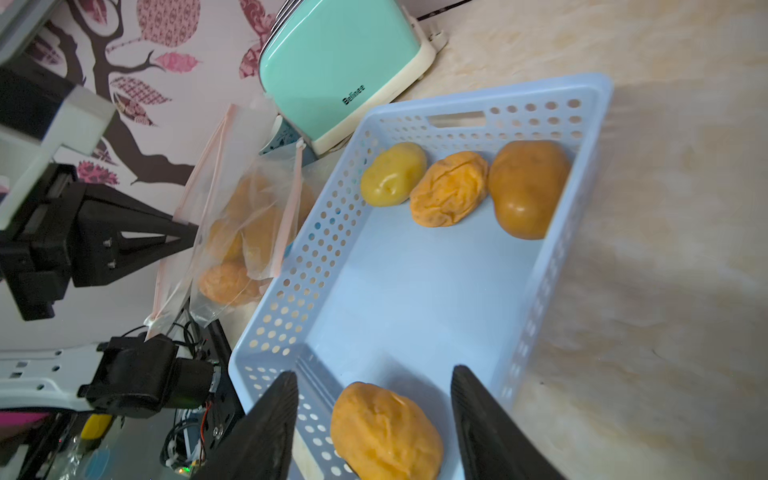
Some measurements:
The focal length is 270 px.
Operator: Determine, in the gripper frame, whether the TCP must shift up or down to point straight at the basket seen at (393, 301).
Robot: Down
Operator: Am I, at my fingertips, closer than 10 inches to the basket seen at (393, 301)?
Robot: Yes
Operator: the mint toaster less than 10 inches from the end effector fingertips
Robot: No
